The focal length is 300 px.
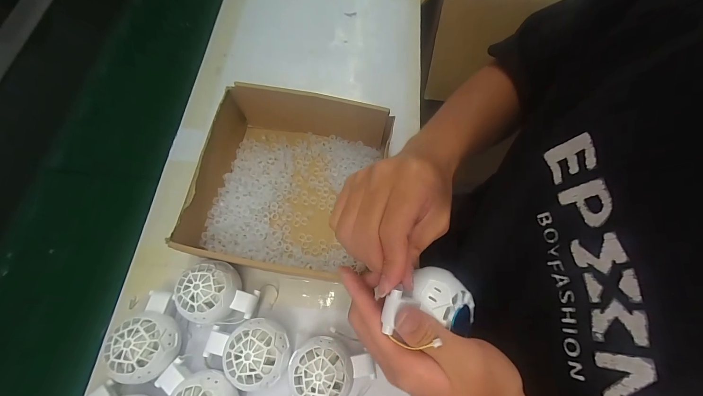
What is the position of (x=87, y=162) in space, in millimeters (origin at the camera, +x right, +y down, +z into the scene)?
(-373, -51, 431)

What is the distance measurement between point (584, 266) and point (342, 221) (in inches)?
7.12

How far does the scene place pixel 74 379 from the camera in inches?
14.48

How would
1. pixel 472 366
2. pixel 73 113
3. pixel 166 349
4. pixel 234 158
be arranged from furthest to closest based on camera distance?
pixel 73 113, pixel 234 158, pixel 166 349, pixel 472 366

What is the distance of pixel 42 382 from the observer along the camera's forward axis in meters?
0.351

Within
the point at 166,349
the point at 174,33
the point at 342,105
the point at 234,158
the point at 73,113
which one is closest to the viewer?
the point at 166,349

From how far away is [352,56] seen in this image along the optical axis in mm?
500

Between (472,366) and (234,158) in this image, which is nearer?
(472,366)

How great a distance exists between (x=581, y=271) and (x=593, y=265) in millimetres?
12

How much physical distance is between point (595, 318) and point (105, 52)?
0.672 metres

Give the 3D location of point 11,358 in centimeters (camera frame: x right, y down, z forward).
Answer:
(-38.6, 18.2, 34.5)

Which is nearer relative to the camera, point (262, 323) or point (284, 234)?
point (262, 323)

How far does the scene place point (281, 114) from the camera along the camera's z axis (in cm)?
39.8

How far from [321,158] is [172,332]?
254 mm

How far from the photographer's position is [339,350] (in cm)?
29.3

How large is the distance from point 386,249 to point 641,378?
16.7 cm

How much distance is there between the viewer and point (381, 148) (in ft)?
1.363

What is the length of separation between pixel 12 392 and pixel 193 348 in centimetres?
21.0

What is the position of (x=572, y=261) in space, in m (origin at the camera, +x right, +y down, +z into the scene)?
(0.169, 0.049, 0.233)

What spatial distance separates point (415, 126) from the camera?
22.81 inches

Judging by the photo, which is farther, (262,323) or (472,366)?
(262,323)

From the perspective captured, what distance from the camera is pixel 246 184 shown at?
38.6cm

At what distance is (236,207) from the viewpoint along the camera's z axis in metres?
0.370
